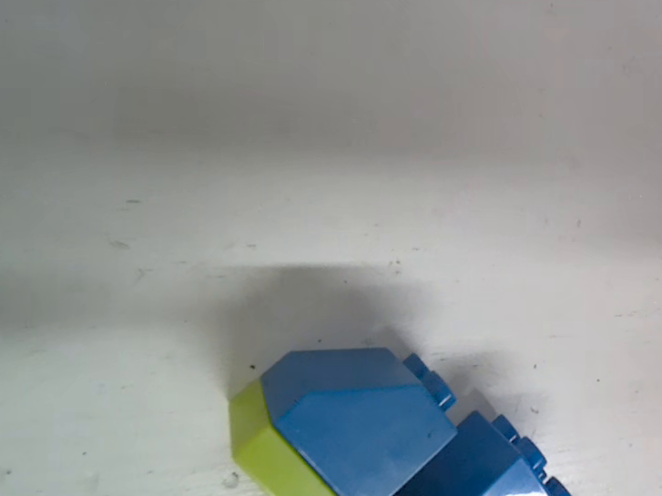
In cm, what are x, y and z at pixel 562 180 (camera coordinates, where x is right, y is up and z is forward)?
(6.6, 1.9, 16.9)

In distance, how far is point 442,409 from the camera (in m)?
0.14

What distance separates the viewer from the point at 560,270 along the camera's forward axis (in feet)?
0.56

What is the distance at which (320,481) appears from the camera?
13.6cm

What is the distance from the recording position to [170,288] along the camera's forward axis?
0.16 meters

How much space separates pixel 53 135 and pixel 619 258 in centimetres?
14.6

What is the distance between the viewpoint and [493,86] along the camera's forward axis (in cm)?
16.3

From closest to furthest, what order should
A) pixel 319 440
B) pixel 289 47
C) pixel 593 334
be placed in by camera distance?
1. pixel 319 440
2. pixel 289 47
3. pixel 593 334

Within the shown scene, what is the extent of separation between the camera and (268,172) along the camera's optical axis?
0.516 feet

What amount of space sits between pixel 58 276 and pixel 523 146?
0.372ft

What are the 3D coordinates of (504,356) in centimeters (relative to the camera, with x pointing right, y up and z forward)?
(5.1, -3.0, 17.3)

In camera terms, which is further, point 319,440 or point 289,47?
point 289,47

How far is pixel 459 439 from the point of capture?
0.17 meters

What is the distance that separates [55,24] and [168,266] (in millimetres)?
49

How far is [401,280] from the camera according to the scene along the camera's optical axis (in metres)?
0.17

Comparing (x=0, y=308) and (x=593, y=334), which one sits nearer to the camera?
(x=0, y=308)

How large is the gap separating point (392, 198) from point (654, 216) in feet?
0.28

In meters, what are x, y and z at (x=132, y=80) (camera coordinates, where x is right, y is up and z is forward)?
(-0.038, 0.032, 0.151)

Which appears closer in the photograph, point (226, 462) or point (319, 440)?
point (319, 440)

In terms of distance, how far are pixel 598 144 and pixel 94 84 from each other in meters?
0.12

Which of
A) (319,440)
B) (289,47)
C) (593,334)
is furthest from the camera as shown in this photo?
(593,334)

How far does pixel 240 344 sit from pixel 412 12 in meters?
0.09

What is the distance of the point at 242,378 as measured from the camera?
0.533 ft
